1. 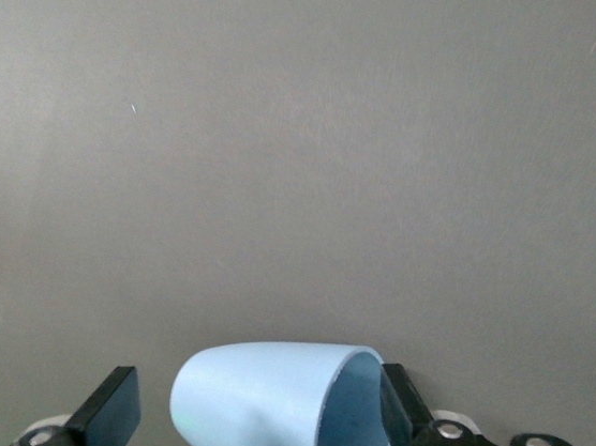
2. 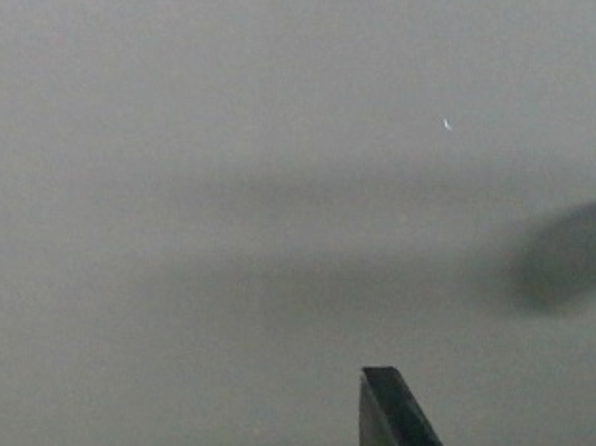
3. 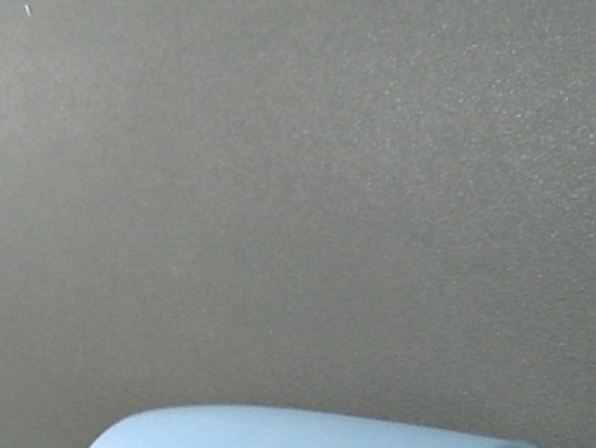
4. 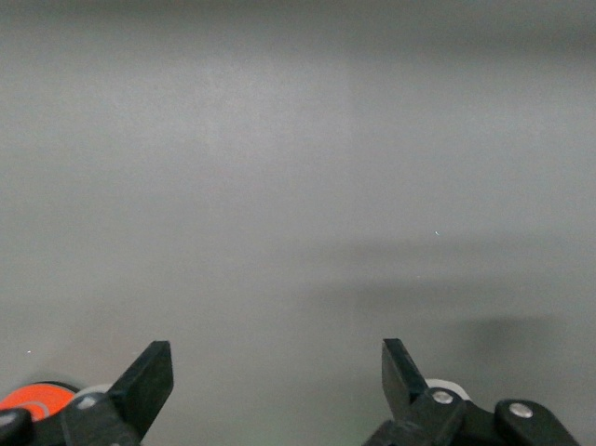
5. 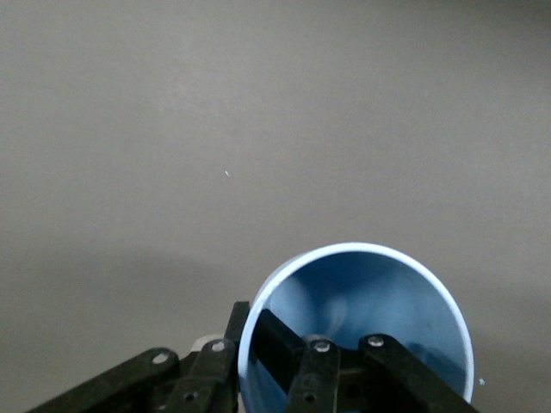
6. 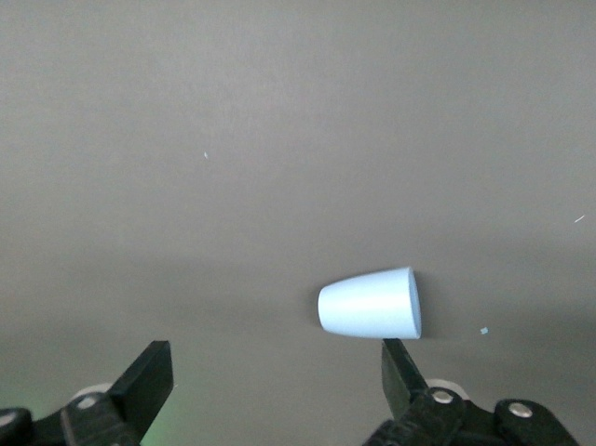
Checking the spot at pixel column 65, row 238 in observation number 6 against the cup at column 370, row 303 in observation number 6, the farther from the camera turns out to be the spot at pixel column 65, row 238 in observation number 6.
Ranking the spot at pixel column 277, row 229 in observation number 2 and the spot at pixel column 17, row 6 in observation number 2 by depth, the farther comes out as the spot at pixel column 277, row 229 in observation number 2.
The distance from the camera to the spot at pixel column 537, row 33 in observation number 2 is 552 mm.
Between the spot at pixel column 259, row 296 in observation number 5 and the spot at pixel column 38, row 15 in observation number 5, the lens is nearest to the spot at pixel column 259, row 296 in observation number 5.
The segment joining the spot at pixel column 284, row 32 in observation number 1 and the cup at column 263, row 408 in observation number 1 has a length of 247 mm.
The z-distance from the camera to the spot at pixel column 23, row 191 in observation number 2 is 518 mm.
